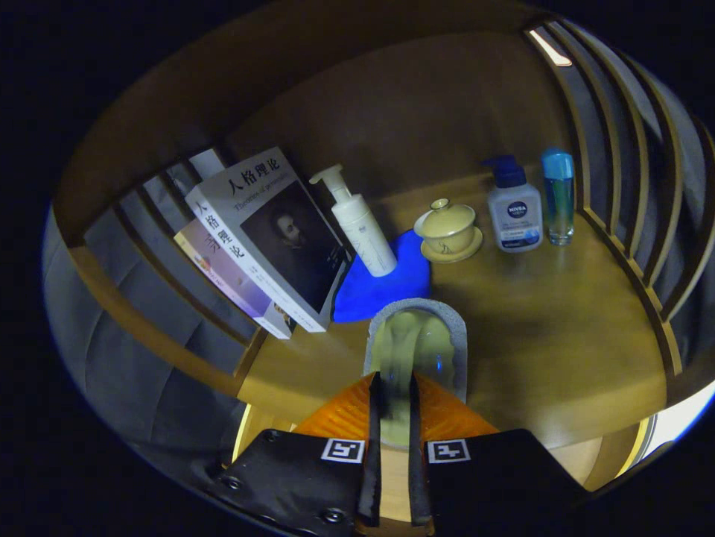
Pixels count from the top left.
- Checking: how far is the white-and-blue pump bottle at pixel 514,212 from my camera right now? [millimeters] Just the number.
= 221
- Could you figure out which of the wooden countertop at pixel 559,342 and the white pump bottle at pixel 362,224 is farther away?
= white pump bottle
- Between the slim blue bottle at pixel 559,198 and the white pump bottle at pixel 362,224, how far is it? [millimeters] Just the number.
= 236
